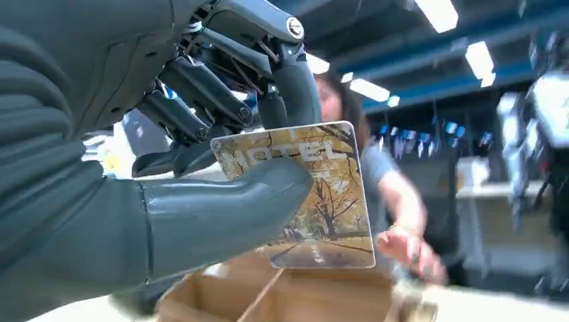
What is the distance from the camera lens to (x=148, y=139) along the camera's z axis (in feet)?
2.330

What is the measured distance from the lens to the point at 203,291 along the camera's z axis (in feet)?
1.005

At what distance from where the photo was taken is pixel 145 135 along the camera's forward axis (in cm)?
72.2

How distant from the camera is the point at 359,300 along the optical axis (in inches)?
7.83

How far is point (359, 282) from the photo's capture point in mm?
210

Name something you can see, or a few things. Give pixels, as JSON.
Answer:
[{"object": "hotel card", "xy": [329, 202]}, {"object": "box", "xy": [282, 298]}]

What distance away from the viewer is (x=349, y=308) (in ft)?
0.663
